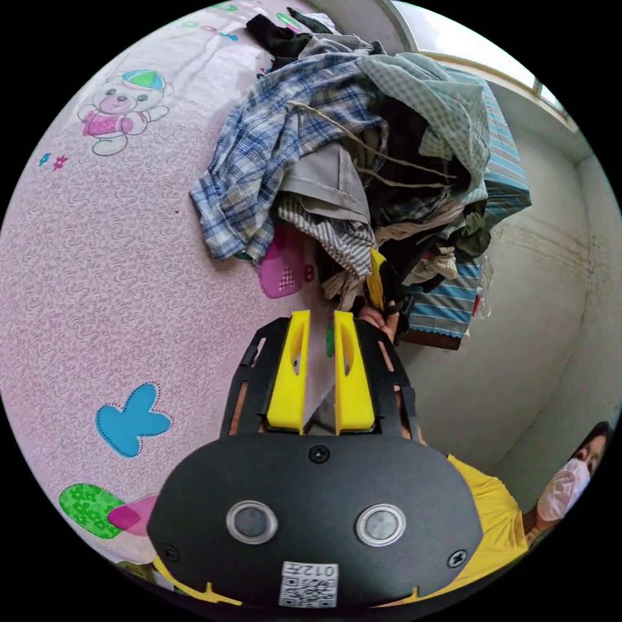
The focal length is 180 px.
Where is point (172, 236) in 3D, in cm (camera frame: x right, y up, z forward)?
(-10.4, 5.8, 10.2)

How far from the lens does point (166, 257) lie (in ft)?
0.334

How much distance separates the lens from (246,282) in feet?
0.560

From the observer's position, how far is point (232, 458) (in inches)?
1.70

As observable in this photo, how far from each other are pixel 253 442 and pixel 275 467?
1.1 centimetres

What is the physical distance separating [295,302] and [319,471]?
0.702 feet

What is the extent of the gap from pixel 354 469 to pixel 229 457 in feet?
0.127

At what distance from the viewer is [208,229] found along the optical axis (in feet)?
0.399

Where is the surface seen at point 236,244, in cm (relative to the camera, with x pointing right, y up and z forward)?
(-6.8, 6.3, 14.4)

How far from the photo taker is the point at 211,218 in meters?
0.121

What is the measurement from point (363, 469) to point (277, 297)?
19.3 cm

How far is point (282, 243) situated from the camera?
20.6cm

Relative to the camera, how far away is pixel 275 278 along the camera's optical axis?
20.4cm

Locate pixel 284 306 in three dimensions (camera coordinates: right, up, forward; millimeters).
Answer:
(-37, 13, 225)

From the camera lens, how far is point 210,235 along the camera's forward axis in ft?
0.408

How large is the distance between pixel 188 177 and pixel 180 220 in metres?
0.039

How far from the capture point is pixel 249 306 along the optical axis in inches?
7.03
